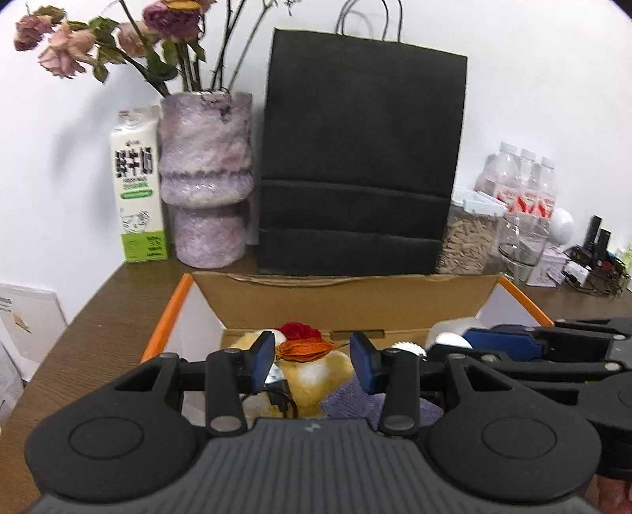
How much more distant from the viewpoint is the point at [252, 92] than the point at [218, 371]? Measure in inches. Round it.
That's about 12 inches.
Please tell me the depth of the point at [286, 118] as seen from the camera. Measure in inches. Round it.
13 inches or so.
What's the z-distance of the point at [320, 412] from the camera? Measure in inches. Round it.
Estimated at 6 inches.
